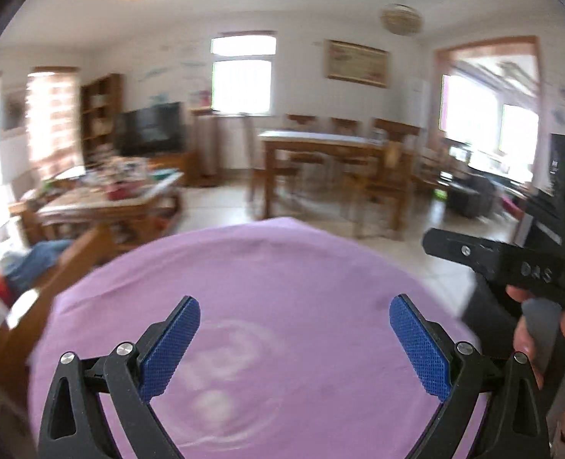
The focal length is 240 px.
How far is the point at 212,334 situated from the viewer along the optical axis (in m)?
0.233

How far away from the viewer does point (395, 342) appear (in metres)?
0.217

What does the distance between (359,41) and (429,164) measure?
2202mm

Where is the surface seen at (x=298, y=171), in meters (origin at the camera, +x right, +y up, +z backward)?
(0.158, 0.595, -2.374)

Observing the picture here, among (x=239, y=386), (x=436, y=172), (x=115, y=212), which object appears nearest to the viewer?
(x=239, y=386)

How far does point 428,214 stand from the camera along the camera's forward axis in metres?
2.519

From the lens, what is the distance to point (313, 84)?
3.052 m

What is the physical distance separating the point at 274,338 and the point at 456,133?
4.341 metres

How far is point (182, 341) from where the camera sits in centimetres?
8.7

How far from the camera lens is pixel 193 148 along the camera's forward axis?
3.141 metres

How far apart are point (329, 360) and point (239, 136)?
11.803 feet

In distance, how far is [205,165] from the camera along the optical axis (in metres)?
3.351

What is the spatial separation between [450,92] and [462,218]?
209.9 centimetres

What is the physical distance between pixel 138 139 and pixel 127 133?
10.63 inches

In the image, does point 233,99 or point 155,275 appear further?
point 233,99

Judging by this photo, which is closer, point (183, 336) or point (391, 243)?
point (183, 336)

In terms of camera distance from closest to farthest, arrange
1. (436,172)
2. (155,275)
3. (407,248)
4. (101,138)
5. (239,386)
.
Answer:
(239,386), (155,275), (407,248), (436,172), (101,138)

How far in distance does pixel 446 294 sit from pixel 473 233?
1.413m

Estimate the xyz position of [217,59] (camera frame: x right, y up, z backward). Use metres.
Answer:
(-1.034, 2.639, -2.859)

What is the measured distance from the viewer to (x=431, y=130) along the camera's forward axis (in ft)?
9.584

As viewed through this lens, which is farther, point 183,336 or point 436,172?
point 436,172

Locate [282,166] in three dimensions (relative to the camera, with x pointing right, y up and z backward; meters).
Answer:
(0.001, 0.662, -2.412)

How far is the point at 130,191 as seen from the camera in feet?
5.253
